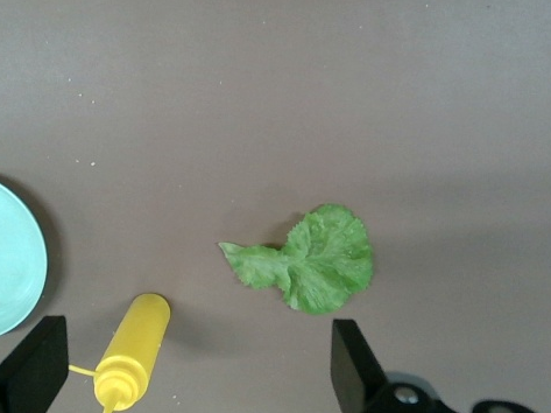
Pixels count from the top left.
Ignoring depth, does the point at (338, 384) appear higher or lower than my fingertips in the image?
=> lower
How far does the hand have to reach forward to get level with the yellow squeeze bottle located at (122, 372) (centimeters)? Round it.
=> 20cm
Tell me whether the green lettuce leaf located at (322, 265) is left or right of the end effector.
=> right
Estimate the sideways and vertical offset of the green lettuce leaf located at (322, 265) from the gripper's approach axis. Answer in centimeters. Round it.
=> 11cm to the right; 9cm down
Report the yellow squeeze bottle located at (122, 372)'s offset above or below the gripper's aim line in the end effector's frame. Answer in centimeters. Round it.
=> 14cm down
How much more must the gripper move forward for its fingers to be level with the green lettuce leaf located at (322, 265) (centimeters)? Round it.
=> 33cm
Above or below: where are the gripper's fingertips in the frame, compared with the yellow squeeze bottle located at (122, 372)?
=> above
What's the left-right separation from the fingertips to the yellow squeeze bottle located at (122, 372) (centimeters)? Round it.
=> 8cm to the left
